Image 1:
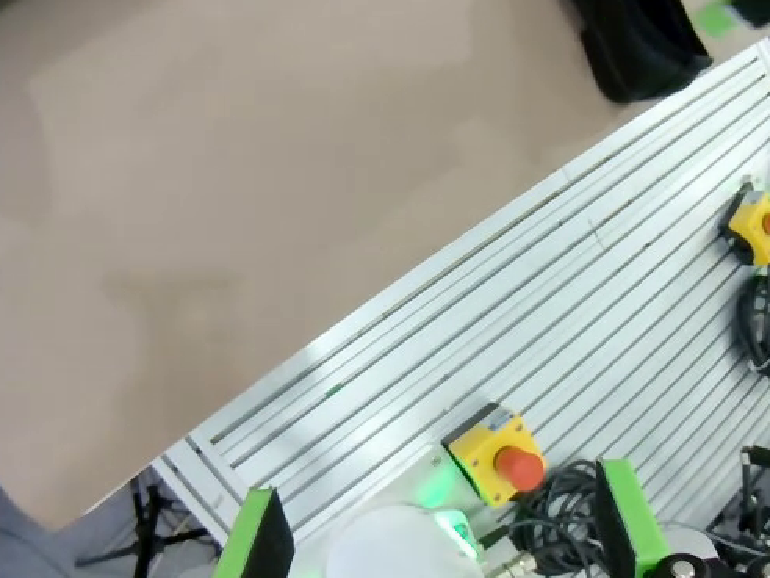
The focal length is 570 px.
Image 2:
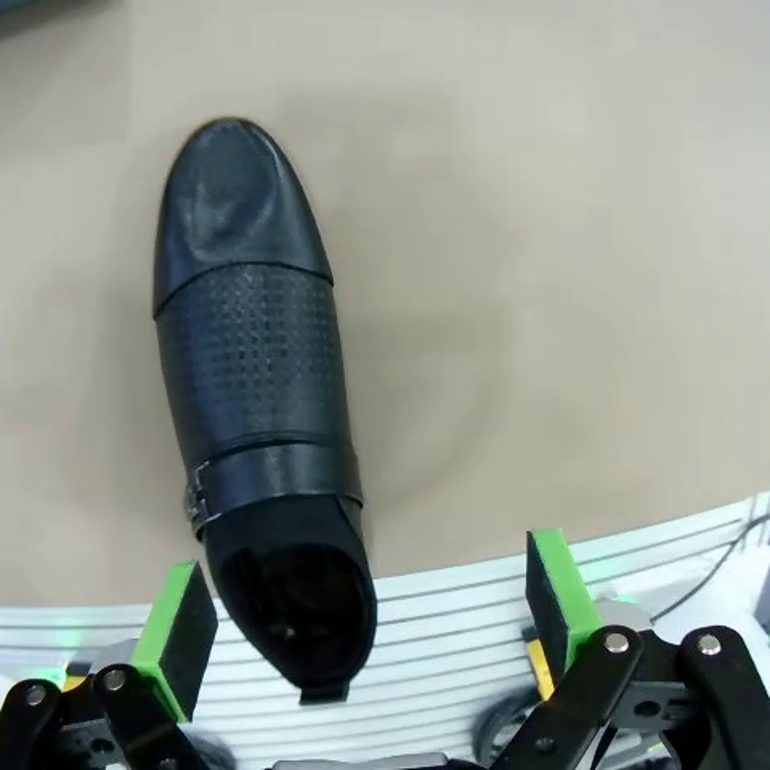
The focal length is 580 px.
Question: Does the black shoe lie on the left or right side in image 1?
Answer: Right

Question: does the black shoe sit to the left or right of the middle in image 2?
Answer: Left

